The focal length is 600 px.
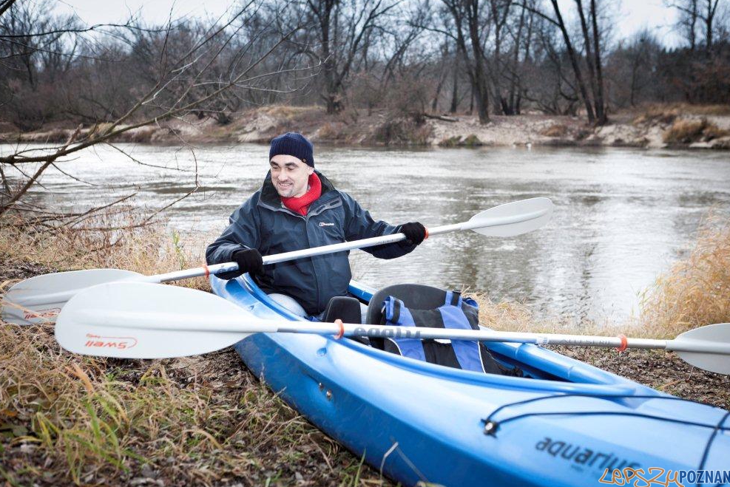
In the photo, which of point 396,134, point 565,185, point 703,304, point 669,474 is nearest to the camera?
point 669,474

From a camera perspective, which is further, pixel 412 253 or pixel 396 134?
pixel 396 134

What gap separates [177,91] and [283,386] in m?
3.36

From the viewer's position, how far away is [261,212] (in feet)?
9.85

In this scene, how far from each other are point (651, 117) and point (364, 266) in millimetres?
16474

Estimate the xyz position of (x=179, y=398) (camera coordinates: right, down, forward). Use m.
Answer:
(-0.75, 0.63, 2.41)

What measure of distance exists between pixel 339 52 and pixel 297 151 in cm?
1825

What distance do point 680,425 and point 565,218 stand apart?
691cm

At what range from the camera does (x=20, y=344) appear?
103 inches

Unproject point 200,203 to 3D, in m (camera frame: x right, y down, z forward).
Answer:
(-2.47, -0.60, 8.95)

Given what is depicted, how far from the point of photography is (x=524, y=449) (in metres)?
1.69

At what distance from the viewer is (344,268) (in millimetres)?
3067

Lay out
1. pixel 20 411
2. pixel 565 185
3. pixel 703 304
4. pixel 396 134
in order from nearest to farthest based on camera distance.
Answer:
pixel 20 411, pixel 703 304, pixel 565 185, pixel 396 134

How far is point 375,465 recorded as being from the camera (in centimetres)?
211

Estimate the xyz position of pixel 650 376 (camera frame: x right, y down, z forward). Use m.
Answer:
(1.57, 0.73, 3.27)

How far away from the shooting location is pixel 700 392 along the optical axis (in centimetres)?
305

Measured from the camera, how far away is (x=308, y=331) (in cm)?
226

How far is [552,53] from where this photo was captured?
23.2 meters

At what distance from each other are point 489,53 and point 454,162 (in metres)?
12.7

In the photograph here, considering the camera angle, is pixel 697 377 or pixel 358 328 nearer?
pixel 358 328

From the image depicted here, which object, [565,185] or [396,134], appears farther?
[396,134]

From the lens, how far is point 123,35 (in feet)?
12.2

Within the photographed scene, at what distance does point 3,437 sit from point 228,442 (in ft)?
2.40
